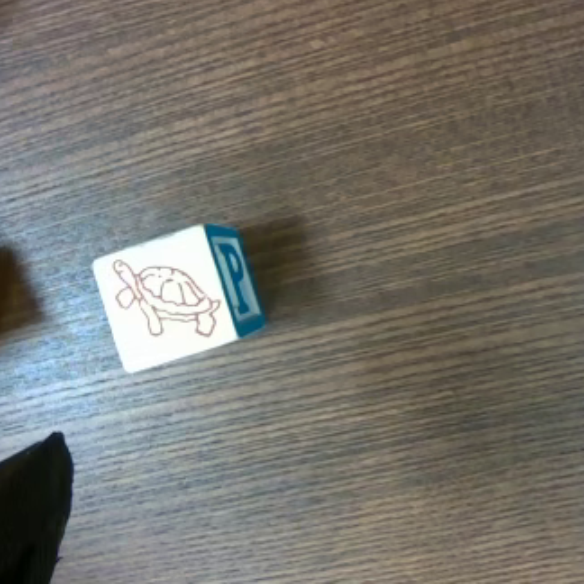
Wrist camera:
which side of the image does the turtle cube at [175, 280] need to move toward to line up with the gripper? right
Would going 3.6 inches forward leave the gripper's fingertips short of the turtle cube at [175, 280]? Nope
